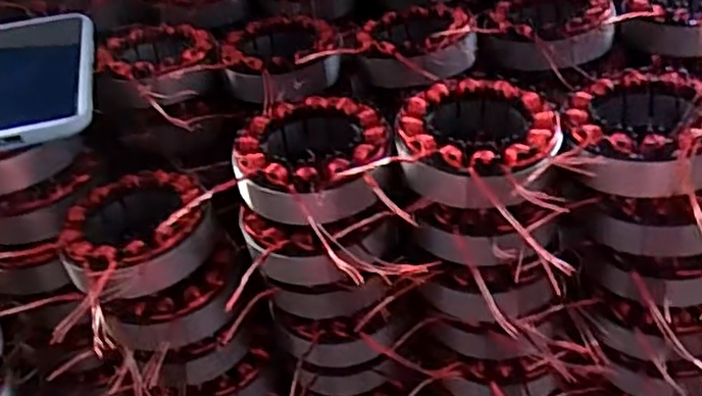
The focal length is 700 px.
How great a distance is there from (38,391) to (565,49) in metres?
0.43

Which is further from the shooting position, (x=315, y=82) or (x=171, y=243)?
(x=315, y=82)

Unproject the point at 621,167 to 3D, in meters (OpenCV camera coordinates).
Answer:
(0.141, -0.016, 0.363)

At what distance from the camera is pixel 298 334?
16.82 inches

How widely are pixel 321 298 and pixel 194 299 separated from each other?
0.07 metres

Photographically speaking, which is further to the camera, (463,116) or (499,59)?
(499,59)

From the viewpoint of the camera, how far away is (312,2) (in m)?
0.57

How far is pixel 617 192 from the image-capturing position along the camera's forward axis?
36.1 cm

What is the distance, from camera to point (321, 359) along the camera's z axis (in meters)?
0.42

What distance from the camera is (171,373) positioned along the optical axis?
0.41m

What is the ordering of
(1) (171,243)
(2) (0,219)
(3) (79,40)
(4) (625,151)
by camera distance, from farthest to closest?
1. (3) (79,40)
2. (2) (0,219)
3. (1) (171,243)
4. (4) (625,151)

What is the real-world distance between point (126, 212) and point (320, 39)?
6.88 inches

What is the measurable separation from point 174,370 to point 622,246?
0.863 ft

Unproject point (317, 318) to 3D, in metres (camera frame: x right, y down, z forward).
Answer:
(-0.020, 0.073, 0.424)

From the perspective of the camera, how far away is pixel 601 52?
1.559 ft

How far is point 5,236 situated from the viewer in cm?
43.1

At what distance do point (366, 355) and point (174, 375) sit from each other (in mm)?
115

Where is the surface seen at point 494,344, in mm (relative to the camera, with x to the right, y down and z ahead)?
(86, 88, 420)

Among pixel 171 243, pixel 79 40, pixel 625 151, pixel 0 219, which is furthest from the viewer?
pixel 79 40

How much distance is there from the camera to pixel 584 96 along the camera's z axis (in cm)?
39.1

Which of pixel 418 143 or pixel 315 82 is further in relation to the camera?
pixel 315 82

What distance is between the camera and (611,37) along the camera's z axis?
0.48m
